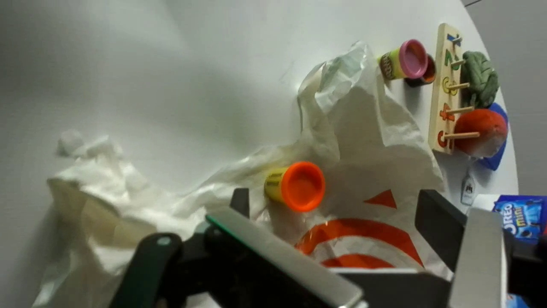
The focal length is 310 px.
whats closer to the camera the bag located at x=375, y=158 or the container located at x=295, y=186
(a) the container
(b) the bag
(a) the container
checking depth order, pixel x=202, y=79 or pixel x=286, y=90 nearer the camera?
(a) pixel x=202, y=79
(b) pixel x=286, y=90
(a) pixel x=202, y=79
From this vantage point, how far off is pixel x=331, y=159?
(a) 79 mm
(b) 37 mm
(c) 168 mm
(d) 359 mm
(d) 359 mm
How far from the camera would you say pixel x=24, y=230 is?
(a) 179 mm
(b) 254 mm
(b) 254 mm
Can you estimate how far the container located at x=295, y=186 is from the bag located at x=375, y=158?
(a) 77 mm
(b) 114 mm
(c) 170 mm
(b) 114 mm
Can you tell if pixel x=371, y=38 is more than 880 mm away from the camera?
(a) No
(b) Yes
(a) No
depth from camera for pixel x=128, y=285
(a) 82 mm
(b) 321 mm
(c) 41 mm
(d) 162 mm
(a) 82 mm
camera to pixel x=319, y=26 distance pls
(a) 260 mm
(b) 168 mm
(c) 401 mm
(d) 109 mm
(c) 401 mm
